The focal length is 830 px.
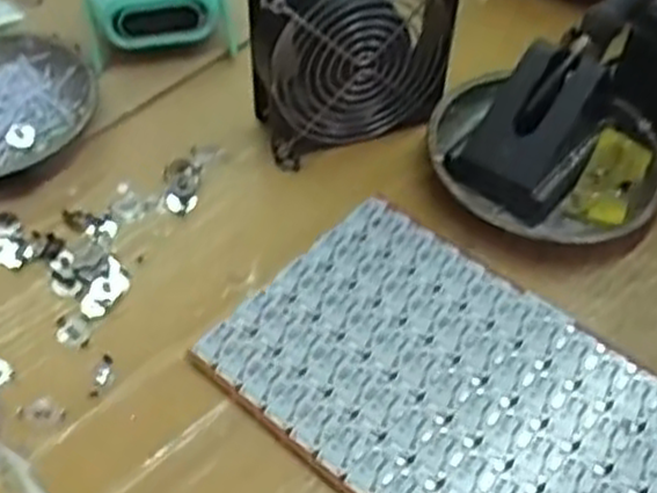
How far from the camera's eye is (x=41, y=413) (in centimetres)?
41.2

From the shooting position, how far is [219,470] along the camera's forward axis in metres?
0.40

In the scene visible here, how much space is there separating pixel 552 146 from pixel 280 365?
0.24 meters

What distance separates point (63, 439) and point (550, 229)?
1.001 ft

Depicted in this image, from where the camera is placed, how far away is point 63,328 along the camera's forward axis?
0.45m

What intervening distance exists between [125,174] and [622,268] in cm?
30.5

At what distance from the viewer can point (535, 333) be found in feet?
1.46

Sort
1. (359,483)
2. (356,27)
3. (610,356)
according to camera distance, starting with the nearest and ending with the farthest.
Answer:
(359,483)
(610,356)
(356,27)

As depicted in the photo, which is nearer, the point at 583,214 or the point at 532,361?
the point at 532,361

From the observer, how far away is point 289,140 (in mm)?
533

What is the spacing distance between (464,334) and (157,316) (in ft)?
0.56

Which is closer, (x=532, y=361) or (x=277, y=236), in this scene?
(x=532, y=361)

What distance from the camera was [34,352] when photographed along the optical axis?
0.44 meters

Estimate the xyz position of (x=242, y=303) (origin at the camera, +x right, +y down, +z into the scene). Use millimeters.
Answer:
(-47, 31, 456)

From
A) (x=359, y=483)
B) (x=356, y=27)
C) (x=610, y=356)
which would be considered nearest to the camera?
(x=359, y=483)

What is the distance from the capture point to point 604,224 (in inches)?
19.65

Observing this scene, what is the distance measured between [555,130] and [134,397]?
12.04 inches

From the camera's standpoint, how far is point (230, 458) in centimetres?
40.4

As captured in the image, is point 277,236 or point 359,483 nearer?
point 359,483

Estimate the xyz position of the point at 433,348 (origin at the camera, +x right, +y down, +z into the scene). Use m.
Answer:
(0.056, 0.054, 0.439)

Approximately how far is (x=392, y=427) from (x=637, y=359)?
0.14 meters

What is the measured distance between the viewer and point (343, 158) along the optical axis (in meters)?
0.54

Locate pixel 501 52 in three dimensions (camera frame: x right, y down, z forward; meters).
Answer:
(0.146, -0.163, 0.721)
